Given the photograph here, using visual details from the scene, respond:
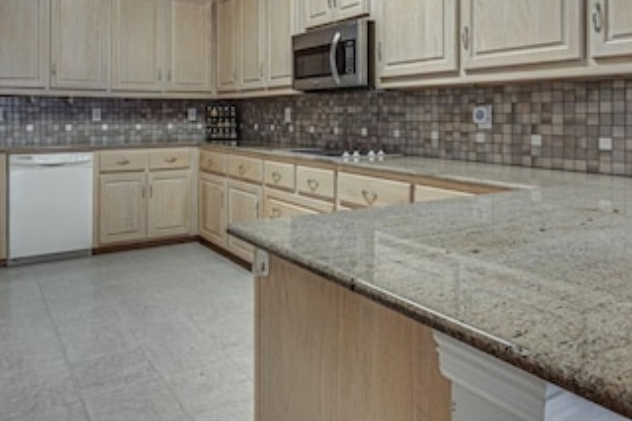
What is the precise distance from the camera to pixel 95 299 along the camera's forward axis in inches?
125

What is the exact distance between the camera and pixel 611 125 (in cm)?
234

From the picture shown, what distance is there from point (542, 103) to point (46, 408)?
8.14 feet

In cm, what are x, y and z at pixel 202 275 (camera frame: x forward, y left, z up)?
(369, 78, -43)

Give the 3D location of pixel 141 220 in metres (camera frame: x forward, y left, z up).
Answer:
(4.26, 1.41, -0.07)

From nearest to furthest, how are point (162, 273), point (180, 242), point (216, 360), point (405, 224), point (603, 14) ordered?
point (405, 224)
point (603, 14)
point (216, 360)
point (162, 273)
point (180, 242)

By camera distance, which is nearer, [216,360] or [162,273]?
[216,360]

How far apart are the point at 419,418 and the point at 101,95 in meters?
4.12

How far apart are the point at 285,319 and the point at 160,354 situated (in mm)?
1586

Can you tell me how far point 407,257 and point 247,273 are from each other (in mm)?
3035

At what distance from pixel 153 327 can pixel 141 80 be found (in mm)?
2389

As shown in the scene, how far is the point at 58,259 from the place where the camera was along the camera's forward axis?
3962 mm

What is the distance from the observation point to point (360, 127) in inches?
147

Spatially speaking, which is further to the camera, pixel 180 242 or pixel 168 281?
pixel 180 242

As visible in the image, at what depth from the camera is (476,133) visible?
2934 millimetres

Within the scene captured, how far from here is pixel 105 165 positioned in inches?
160

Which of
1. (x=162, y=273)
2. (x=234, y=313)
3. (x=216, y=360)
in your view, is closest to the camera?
(x=216, y=360)

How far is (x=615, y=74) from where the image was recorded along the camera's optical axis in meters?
2.04

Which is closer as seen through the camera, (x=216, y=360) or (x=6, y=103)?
(x=216, y=360)

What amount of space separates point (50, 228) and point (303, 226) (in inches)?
133

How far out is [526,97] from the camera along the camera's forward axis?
8.75 ft

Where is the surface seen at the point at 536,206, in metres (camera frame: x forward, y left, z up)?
(1.37, -0.53, 0.02)

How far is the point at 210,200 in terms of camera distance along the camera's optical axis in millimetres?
4334
